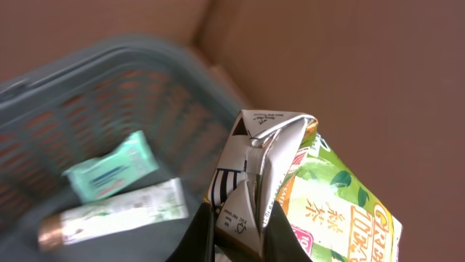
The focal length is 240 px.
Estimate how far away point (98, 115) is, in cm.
31.9
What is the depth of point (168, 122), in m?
0.389
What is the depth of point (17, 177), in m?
0.277
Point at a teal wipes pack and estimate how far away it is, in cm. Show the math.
Position in the image: (99, 177)
Endpoints: (104, 156), (122, 188)
Apparent span = √((122 − 104)² + (188 − 156)²) = 37 px
Real span ≈ 6.2 cm
Distance from the camera = focal length × real span / apparent span = 240 × 6.2 / 37 = 40.2 cm
